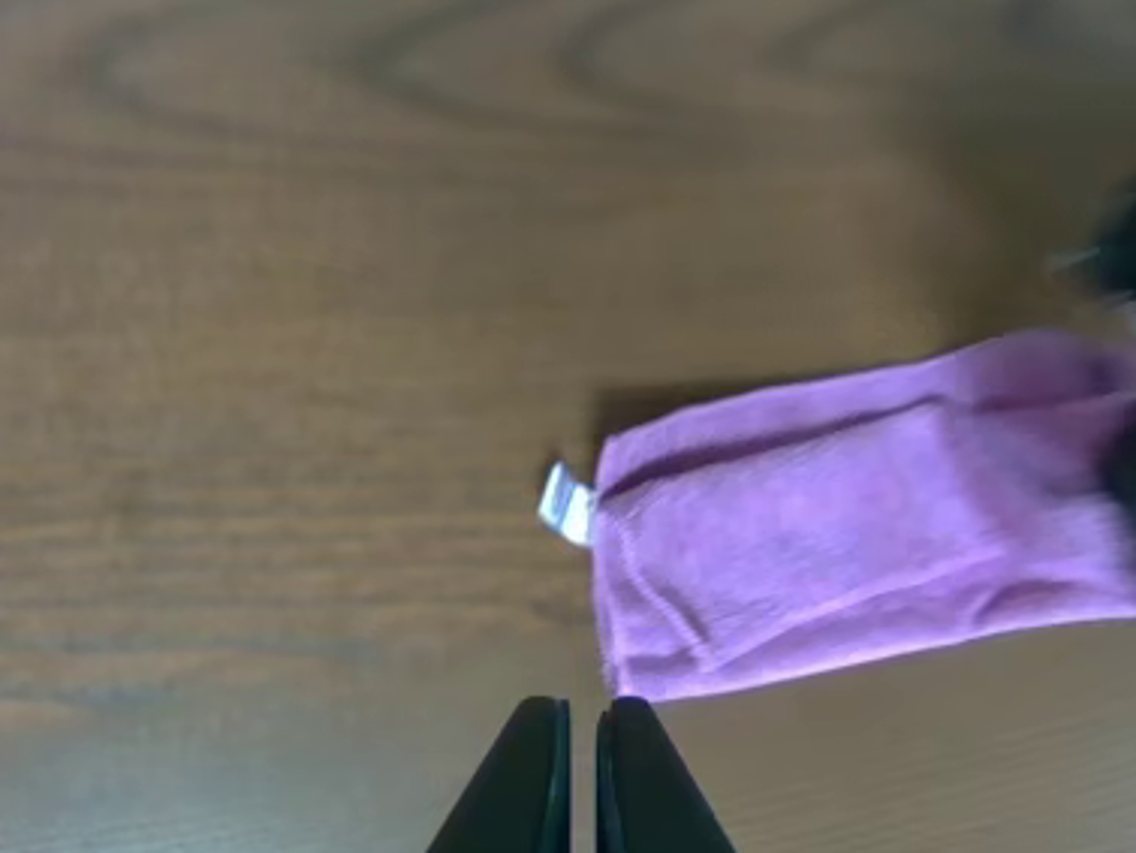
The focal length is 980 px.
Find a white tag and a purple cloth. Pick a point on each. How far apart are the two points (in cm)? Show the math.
White tag: pixel (564, 507), depth ~ 40.3 cm
Purple cloth: pixel (866, 516), depth ~ 41.6 cm
Offset across the image ~ 12.8 cm
Depth offset = 41.6 - 40.3 = 1.3 cm
Total distance = sqrt(offset across the image**2 + depth offset**2) = sqrt(12.8**2 + 1.3**2) = 12.9 cm
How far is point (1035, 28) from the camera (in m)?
0.510
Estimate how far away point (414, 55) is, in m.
0.428
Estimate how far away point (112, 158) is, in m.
0.391
